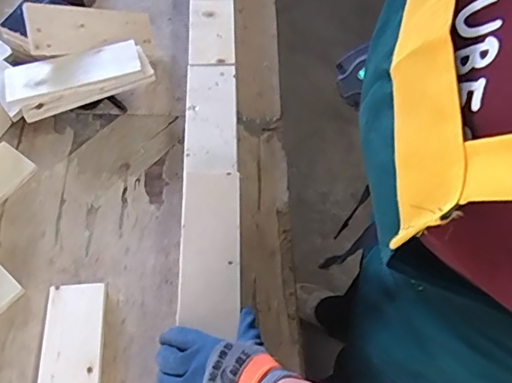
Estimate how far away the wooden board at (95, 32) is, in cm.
74.4
